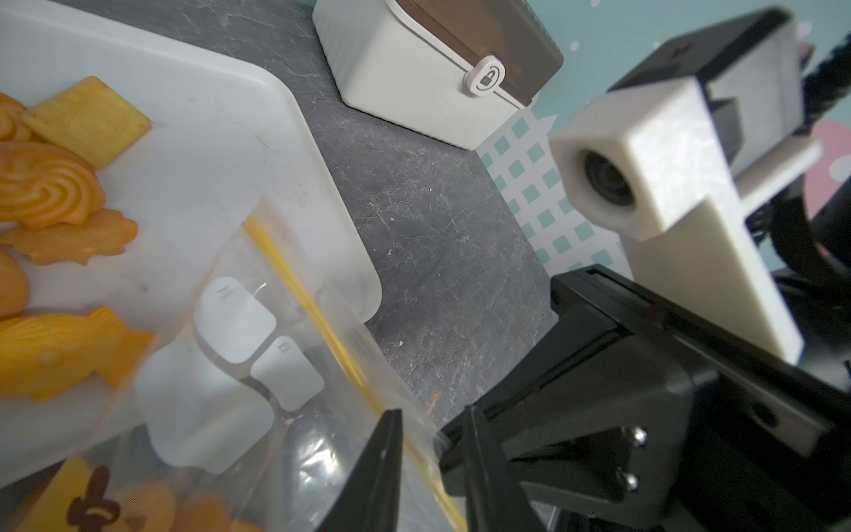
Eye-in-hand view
What depth would a depth sensor at the camera report for the brown lid located at <483, 28>, in inches? Answer: 14.4 inches, roughly.
wrist camera vertical offset from the gripper axis to the brown lid located at <483, 28>
I need it in inches. Answer: Around 6.3 inches up, I think.
Does the end effector need a leftward or rightward shift to align with the brown lid located at <483, 28>? Answer: Right, judging by the image.
